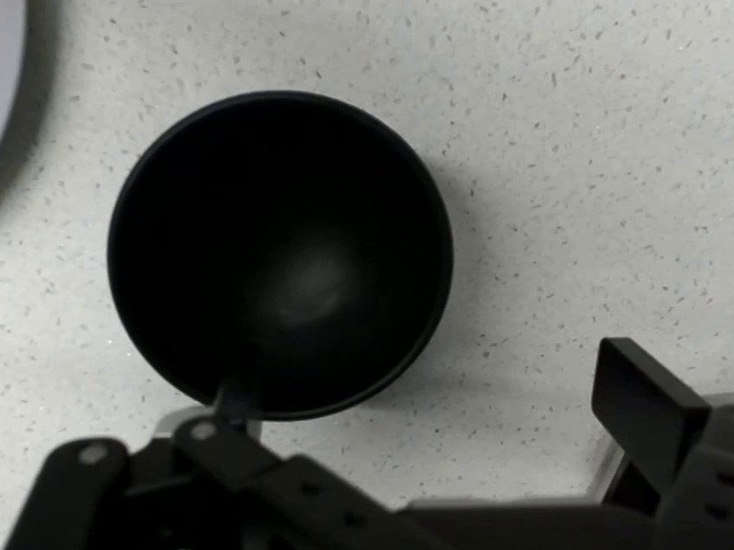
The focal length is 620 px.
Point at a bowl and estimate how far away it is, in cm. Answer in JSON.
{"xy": [280, 251], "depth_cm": 25.9}
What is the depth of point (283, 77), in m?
0.255
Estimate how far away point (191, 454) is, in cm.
10.6
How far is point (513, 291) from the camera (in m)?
0.295
